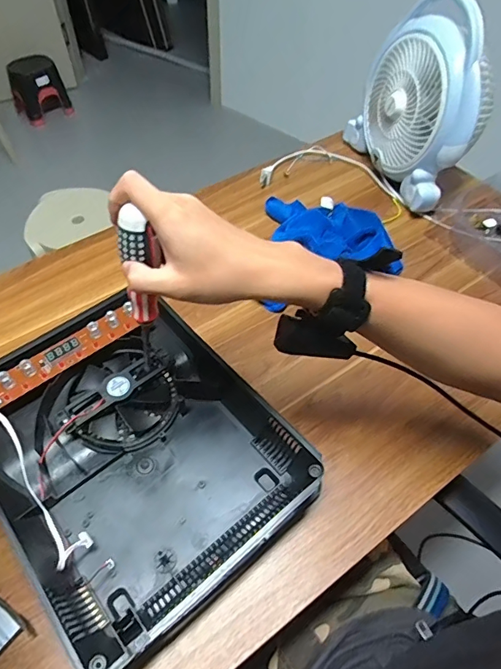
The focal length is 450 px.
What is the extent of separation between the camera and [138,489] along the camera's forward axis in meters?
0.457

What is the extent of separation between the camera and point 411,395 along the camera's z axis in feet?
1.749

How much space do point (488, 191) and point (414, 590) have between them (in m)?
0.640

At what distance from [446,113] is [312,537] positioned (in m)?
0.621

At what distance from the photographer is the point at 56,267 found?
2.151 ft

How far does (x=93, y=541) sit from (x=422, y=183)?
0.683m

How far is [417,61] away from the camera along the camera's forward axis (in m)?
0.708

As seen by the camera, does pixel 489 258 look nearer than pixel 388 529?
No

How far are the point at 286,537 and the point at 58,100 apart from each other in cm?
260.8

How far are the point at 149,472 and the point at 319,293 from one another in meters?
0.263

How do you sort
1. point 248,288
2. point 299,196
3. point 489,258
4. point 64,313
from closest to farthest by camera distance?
point 248,288 → point 64,313 → point 489,258 → point 299,196

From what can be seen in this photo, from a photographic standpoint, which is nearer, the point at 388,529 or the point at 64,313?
the point at 388,529

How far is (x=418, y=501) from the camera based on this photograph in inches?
18.83

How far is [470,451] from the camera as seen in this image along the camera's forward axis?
1.671 feet

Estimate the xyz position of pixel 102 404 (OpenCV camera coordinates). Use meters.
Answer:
(-0.161, 0.077, 0.486)

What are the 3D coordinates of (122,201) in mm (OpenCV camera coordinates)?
(-100, -103, 355)

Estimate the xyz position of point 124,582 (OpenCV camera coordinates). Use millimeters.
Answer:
(-117, 230, 406)

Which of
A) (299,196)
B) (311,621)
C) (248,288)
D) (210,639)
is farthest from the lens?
(299,196)

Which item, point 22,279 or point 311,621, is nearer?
point 311,621

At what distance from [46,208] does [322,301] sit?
984mm

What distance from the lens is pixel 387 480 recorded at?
0.489 meters

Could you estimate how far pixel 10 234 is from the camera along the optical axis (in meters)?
2.026

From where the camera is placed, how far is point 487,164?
2.936 ft
